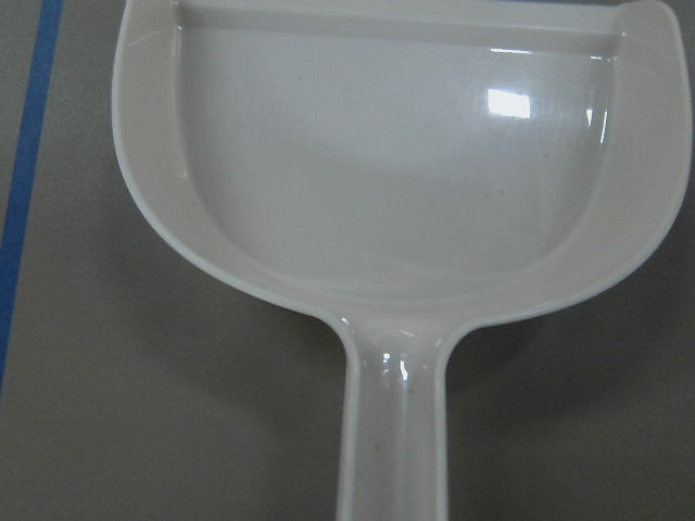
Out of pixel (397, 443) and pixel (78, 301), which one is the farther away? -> Pixel (78, 301)
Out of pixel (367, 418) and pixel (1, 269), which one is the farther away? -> Pixel (1, 269)
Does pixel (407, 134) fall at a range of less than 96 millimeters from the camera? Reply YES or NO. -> NO
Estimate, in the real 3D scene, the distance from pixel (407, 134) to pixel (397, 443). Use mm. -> 140 millimeters
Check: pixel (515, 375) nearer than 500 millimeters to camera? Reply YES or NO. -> YES
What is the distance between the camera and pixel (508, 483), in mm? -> 212 millimeters
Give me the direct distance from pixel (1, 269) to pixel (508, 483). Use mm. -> 239 millimeters
